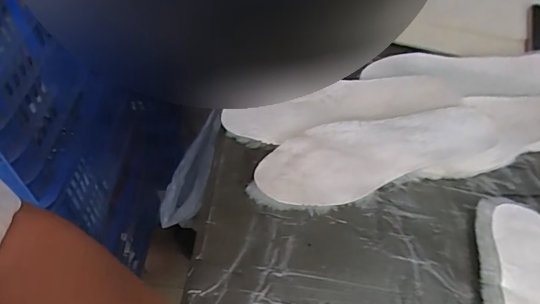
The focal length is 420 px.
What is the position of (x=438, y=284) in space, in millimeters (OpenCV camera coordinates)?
(161, 126, 400)

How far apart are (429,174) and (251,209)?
8.01 inches

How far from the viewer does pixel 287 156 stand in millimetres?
452

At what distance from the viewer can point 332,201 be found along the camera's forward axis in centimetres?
43.0

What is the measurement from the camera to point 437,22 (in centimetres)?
71.2

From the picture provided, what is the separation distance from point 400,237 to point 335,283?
88mm

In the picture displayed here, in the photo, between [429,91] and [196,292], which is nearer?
[196,292]

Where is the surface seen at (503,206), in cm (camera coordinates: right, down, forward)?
(24.4, 5.7, 43.7)

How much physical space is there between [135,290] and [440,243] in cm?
30.4

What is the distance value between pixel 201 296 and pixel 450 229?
263 millimetres

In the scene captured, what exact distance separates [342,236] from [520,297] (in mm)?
166

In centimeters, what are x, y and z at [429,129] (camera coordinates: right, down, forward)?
(18.1, -2.5, 47.5)

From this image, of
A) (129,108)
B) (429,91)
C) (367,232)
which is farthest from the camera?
(129,108)

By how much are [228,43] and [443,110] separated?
0.860 ft

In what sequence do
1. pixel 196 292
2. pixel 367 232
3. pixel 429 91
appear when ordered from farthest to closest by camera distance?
pixel 429 91
pixel 367 232
pixel 196 292

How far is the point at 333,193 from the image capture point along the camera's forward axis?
16.96 inches

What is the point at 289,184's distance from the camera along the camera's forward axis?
43.1cm

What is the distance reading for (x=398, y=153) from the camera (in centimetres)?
46.4

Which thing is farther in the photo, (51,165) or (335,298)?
(51,165)

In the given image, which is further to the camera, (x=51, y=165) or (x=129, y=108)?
(x=129, y=108)

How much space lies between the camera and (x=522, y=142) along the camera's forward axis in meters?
0.489

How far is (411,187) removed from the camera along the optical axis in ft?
1.507

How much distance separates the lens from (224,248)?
404mm
